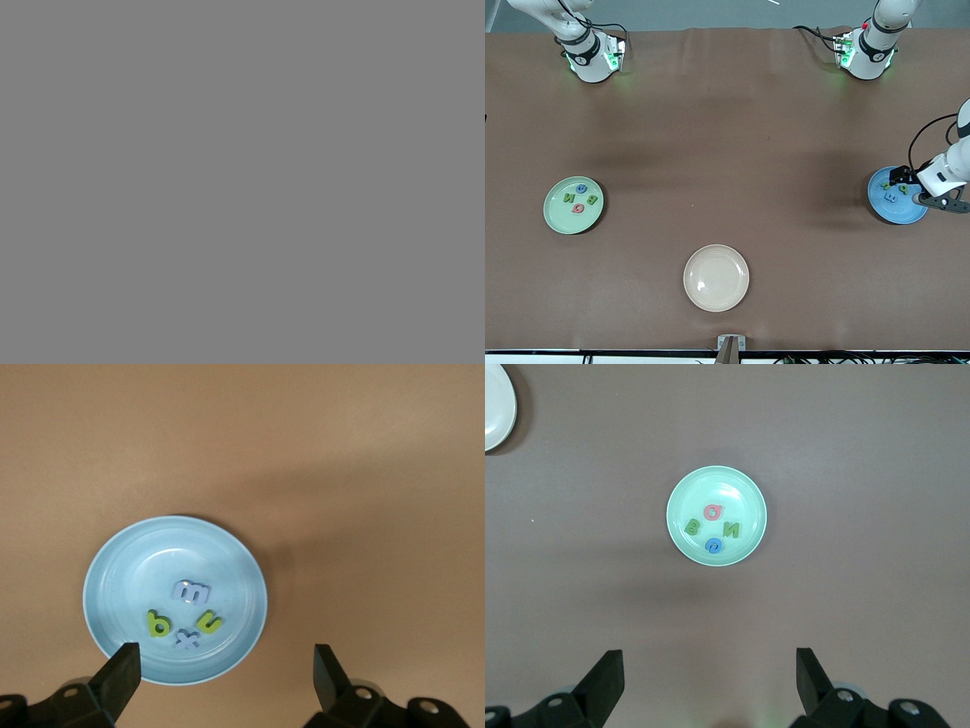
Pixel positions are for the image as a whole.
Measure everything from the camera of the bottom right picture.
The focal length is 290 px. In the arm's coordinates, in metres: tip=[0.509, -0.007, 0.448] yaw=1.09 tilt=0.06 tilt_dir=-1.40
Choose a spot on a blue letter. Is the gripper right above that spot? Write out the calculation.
Blue letter: pixel (714, 546)
Where the gripper would land: (731, 544)
Offset right in the image: about -0.033 m
Offset up in the image: about -0.005 m
Image right, in the arm's axes = (cos(yaw), sin(yaw)) = (cos(1.09), sin(1.09)) = (0.462, 0.887)
Image up, in the arm's axes = (-sin(yaw), cos(yaw)) = (-0.887, 0.462)
Move = offset right * image right + offset up * image up = -0.033 * (0.462, 0.887) + (-0.005) * (-0.887, 0.462) = (-0.011, -0.032) m
New position = tip + move = (0.509, -0.007) + (-0.011, -0.032) = (0.498, -0.039) m
Length of the move = sqrt((-0.011)^2 + (-0.032)^2) = 0.034 m
Lined up (within 0.02 m)? 0.034 >= 0.02, so no
